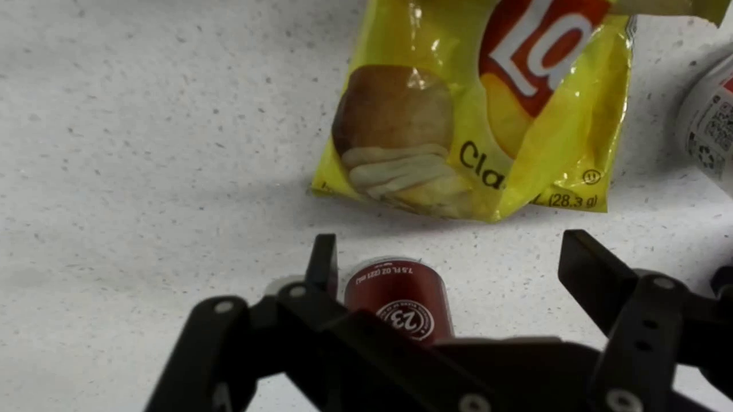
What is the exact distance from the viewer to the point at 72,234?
209 millimetres

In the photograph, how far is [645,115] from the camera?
17.3cm

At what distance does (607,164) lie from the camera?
15.8cm

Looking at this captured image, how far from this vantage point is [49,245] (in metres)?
0.214

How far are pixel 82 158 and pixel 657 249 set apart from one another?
0.286m

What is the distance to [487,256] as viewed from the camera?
8.86 inches

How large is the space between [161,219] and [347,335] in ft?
0.498

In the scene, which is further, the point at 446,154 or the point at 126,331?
the point at 126,331

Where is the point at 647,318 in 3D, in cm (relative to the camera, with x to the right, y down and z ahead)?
(6.1, 2.6, 9.2)

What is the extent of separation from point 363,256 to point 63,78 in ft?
0.495

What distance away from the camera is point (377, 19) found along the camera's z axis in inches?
4.49

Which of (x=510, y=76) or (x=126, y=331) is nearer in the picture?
(x=510, y=76)

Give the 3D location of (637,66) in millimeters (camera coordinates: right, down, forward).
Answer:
(102, -52, 160)

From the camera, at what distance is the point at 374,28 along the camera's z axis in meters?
0.116

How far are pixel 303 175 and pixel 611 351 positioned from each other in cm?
13.9

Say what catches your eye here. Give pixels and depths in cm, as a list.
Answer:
- upright dark red can (395, 300): 19.9 cm
- yellow bag (476, 120): 12.4 cm

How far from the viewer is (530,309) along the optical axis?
0.841 ft

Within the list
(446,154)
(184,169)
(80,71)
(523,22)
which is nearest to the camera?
(523,22)
